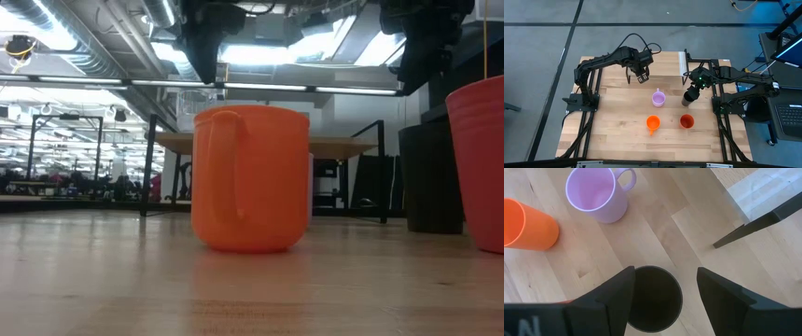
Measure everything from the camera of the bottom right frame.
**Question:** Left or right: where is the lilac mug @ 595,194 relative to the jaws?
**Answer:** Left

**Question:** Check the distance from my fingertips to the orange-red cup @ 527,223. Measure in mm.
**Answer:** 273 millimeters

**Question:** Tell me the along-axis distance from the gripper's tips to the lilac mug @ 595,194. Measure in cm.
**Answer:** 23.8 centimeters

